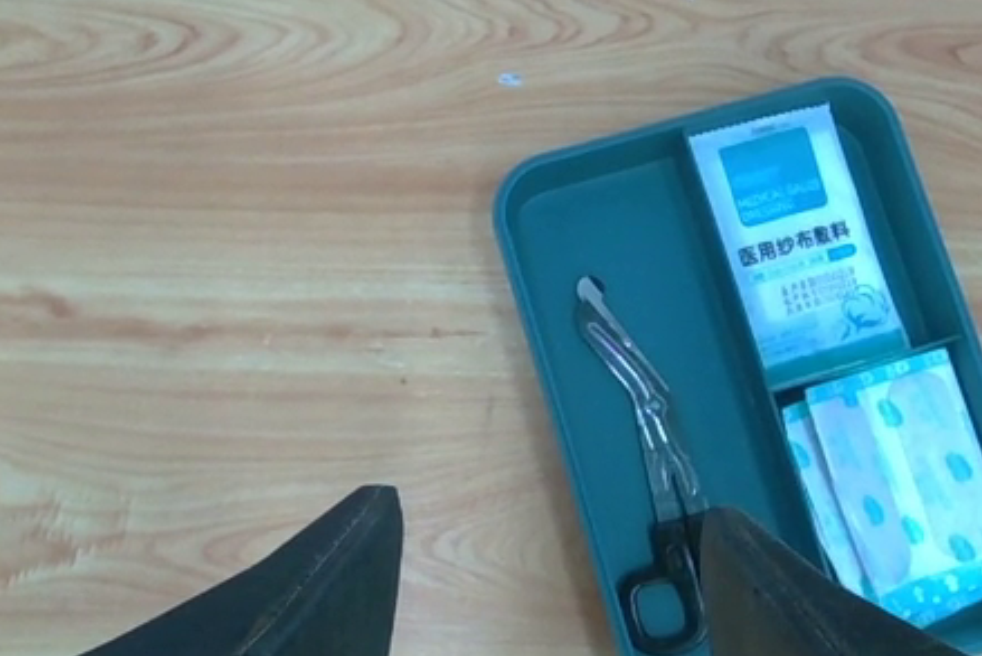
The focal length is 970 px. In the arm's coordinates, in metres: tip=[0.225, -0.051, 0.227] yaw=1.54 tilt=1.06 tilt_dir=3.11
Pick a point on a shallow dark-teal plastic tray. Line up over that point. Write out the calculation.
Shallow dark-teal plastic tray: at (602, 218)
Going straight down, the gripper lands at: (547, 556)
Error right in the image ≈ 0.018 m
Error up in the image ≈ 0.132 m
Image right, in the arm's axes = (cos(yaw), sin(yaw)) = (cos(1.54), sin(1.54)) = (0.031, 1.000)
Image up, in the arm's axes = (-sin(yaw), cos(yaw)) = (-1.000, 0.031)
Move = error right × image right + error up × image up = 0.018 × (0.031, 1.000) + 0.132 × (-1.000, 0.031) = (-0.131, 0.022) m
New position = tip + move = (0.225, -0.051) + (-0.131, 0.022) = (0.094, -0.029) m
Length of the move = √((-0.131)² + 0.022²) = 0.133 m
Already lined up (within 0.02 m)? 0.133 ≥ 0.02, so no
